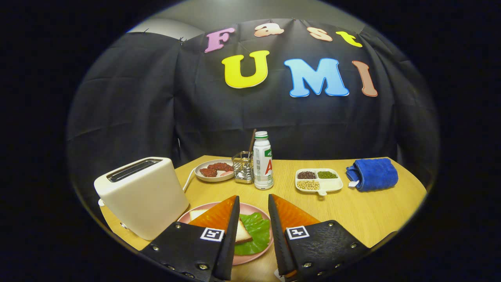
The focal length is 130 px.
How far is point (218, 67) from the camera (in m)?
0.689
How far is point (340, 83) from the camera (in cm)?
53.2
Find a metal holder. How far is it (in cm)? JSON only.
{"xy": [243, 167], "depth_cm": 46.6}
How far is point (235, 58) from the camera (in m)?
0.650
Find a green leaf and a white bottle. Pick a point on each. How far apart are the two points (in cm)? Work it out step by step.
Green leaf: at (255, 232), depth: about 20.5 cm
White bottle: at (262, 160), depth: about 38.1 cm
Difference in the image plane: about 15.3 cm
Depth difference = 38.1 - 20.5 = 17.6 cm
Straight-line distance = sqrt(difference in the image plane^2 + depth difference^2) = sqrt(15.3^2 + 17.6^2) = 23.3 cm
